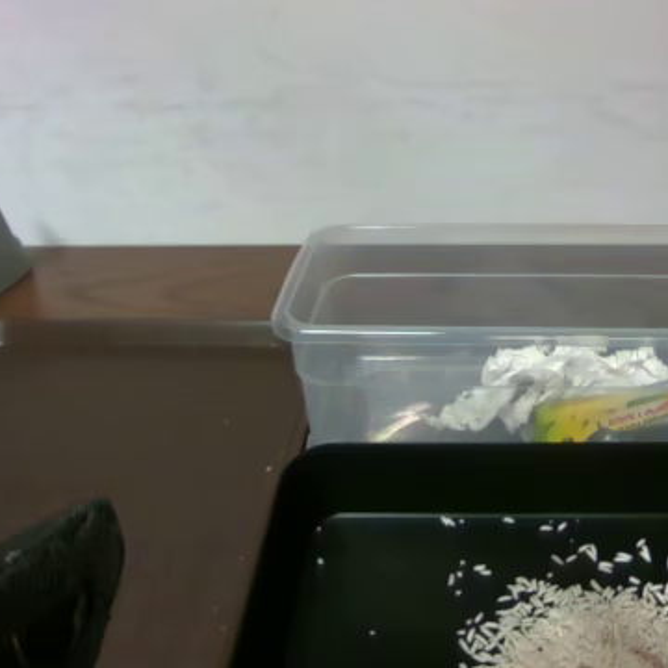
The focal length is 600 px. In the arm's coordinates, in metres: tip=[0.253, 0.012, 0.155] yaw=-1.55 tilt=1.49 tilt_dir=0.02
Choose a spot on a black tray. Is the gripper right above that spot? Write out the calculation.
Black tray: pixel (368, 609)
Spot straight below the gripper: below the picture
Offset right in the picture ~ -0.028 m
Offset up in the picture ~ 0.105 m
Picture right, in the arm's axes = (cos(yaw), sin(yaw)) = (cos(-1.55), sin(-1.55)) = (0.021, -1.000)
Picture up, in the arm's axes = (-sin(yaw), cos(yaw)) = (1.000, 0.021)
Move = offset right * picture right + offset up * picture up = -0.028 * (0.021, -1.000) + 0.105 * (1.000, 0.021) = (0.104, 0.030) m
Goal = tip + move = (0.253, 0.012) + (0.104, 0.030) = (0.357, 0.042) m
Distance to move = sqrt(0.104**2 + 0.030**2) = 0.108 m
Lined up (within 0.02 m)? 0.108 >= 0.02, so no
